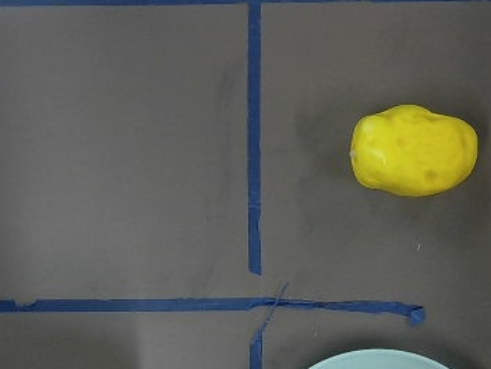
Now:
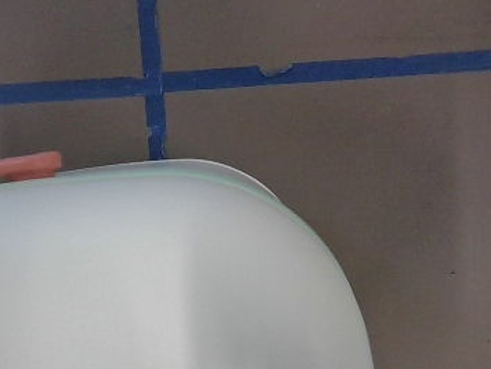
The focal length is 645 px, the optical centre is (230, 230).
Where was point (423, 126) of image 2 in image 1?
[119, 344]
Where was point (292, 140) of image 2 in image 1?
[34, 348]
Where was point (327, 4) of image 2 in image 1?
[58, 265]
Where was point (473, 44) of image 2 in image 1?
[151, 294]
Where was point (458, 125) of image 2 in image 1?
[142, 344]
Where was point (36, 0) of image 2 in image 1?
out of view
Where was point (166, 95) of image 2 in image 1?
out of view
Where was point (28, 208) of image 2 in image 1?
out of view
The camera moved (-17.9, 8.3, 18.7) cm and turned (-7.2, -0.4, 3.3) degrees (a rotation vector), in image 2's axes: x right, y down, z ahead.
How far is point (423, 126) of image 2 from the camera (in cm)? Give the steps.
In image 1: (119, 344)
Lens distortion: small
Without the rotation = (119, 344) rotated by (7.2, 0.4, -3.3) degrees = (130, 268)
Parallax in x = 130 − 423 = -293 px
Pixels from centre = 130 − 230 = -100 px
Depth = (focal length × move right − pixels from centre × move ahead) / parallax = (645 × (-17.9) − (-100) × 18.7) / (-293) = (-11545.5 − (-1870)) / (-293) = -9675.5 / (-293) = 33.0 cm
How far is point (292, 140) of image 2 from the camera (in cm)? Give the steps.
In image 1: (34, 348)
Lens distortion: small
Without the rotation = (34, 348) rotated by (7.2, 0.4, -3.3) degrees = (47, 276)
Parallax in x = 47 − 292 = -245 px
Pixels from centre = 47 − 230 = -183 px
Depth = (focal length × move right − pixels from centre × move ahead) / parallax = (645 × (-17.9) − (-183) × 18.7) / (-245) = (-11545.5 − (-3422.1)) / (-245) = -8123.4 / (-245) = 33.2 cm
